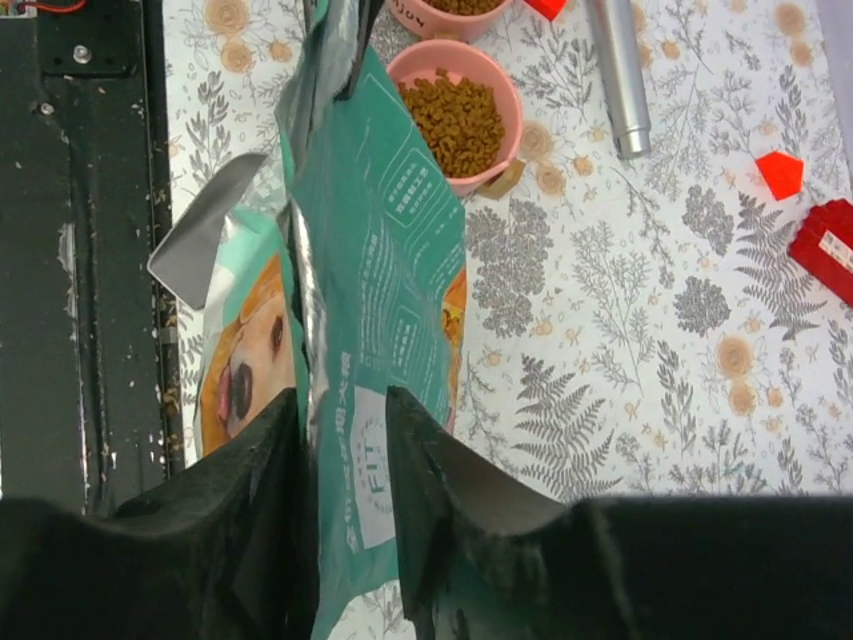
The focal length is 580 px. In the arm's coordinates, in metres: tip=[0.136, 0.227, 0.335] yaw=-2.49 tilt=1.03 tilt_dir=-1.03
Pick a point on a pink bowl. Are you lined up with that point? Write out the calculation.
Pink bowl: pixel (435, 54)
Going straight down, the gripper lands at: (279, 407)
Gap right in the picture ≈ 0.126 m
Gap up in the picture ≈ 0.297 m
Picture right, in the arm's axes = (cos(yaw), sin(yaw)) = (cos(-2.49), sin(-2.49)) = (-0.795, -0.606)
Picture up, in the arm's axes = (-sin(yaw), cos(yaw)) = (0.606, -0.795)
Move = gap right × picture right + gap up × picture up = 0.126 × (-0.795, -0.606) + 0.297 × (0.606, -0.795) = (0.080, -0.312) m
Goal = tip + move = (0.136, 0.227) + (0.080, -0.312) = (0.216, -0.085) m
Length of the move = √(0.080² + (-0.312)²) = 0.322 m
Lined up (within 0.02 m)? 0.322 ≥ 0.02, so no
